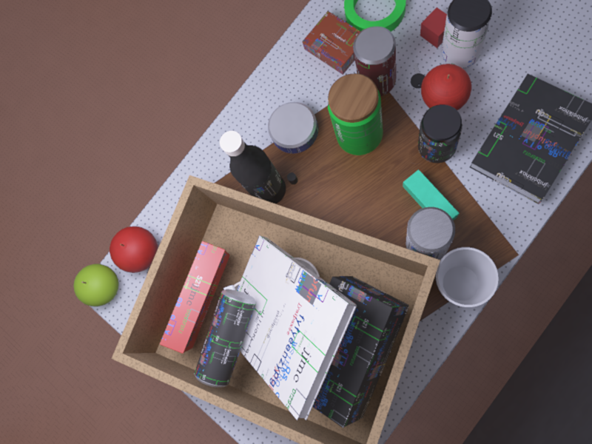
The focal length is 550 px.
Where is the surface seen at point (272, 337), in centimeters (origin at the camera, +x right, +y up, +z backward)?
(-3.2, -15.9, -75.8)

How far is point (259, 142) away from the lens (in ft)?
3.214

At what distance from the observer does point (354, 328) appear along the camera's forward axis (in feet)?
2.429

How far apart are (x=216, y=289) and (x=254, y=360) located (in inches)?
7.41

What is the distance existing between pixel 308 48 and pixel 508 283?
887 mm

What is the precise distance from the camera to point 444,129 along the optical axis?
0.816m

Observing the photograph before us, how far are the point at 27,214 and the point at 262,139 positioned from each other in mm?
1169

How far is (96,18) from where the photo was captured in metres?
1.925

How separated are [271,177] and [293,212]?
0.240 ft

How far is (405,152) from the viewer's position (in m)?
0.927

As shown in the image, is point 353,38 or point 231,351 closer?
point 231,351

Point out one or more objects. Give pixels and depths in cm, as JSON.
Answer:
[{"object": "book", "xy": [533, 138], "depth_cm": 87.0}, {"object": "can", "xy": [465, 31], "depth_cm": 83.1}]

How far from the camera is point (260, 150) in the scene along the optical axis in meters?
0.811

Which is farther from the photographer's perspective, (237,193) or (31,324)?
(31,324)

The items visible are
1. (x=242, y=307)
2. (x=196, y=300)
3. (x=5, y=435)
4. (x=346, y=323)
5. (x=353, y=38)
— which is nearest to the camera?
(x=346, y=323)

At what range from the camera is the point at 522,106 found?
885mm

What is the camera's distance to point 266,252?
2.689 feet

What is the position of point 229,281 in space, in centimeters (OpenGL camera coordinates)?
(-11.2, -10.1, -92.8)
